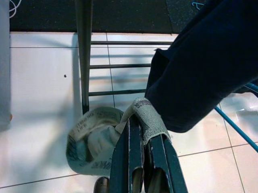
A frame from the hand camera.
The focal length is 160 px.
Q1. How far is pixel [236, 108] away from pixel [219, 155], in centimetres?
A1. 28.3 centimetres

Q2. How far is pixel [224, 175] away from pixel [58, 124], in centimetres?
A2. 76.2 centimetres

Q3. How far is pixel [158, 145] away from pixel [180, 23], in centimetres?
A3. 102.1 centimetres

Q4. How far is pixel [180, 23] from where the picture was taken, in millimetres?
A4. 949 millimetres

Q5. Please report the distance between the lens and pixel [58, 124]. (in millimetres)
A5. 636 millimetres

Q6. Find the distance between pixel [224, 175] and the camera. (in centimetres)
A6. 73.4 centimetres

